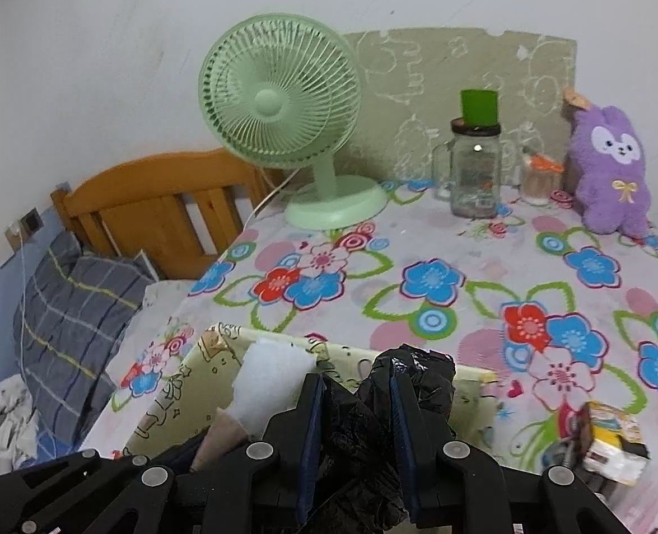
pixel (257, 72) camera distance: 35.3 cm
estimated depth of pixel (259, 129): 40.1 cm
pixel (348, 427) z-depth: 10.8 cm
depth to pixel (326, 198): 55.4 cm
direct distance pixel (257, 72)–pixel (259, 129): 7.4 cm
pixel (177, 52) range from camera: 58.0 cm
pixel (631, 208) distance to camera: 35.1 cm
